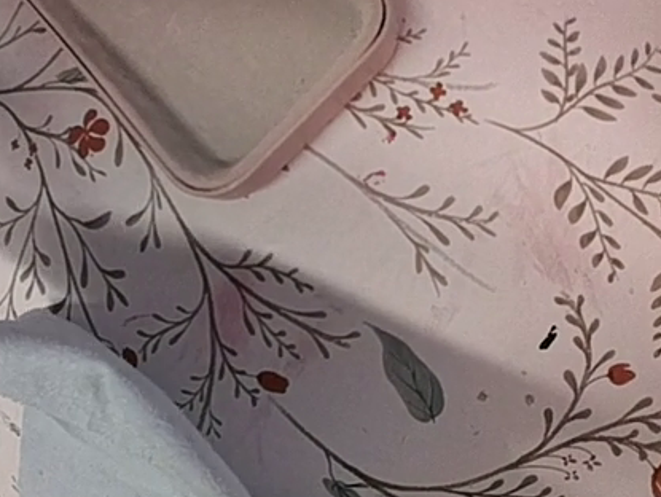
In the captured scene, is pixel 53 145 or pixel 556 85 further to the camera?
pixel 53 145

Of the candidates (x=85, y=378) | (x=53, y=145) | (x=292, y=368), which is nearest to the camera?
(x=85, y=378)

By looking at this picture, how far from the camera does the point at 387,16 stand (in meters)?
0.114

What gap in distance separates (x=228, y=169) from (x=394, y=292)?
5.1 cm

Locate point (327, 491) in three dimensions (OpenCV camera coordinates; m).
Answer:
(0.000, 0.063, 0.131)

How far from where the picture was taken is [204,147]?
0.449 feet

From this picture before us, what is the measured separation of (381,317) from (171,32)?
9.8 cm

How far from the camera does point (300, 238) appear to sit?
5.29 inches

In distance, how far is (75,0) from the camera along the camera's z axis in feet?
0.506

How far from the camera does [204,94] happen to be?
0.139 meters

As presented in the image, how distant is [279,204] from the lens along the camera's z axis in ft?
0.446

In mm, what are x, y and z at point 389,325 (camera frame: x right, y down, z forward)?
(14, 18, 128)

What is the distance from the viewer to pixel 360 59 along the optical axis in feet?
0.382

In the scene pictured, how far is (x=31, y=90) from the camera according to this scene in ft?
0.523

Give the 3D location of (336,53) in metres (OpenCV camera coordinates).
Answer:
(0.002, -0.048, 0.128)

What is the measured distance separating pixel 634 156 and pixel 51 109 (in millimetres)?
168

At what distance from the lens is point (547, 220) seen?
0.120 meters

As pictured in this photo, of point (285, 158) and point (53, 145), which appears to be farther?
point (53, 145)

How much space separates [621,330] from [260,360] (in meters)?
0.090

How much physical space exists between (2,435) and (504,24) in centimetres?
20.4

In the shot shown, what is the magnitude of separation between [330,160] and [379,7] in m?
0.039

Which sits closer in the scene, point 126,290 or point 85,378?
point 85,378

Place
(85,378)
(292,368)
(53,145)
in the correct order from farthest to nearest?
1. (53,145)
2. (292,368)
3. (85,378)
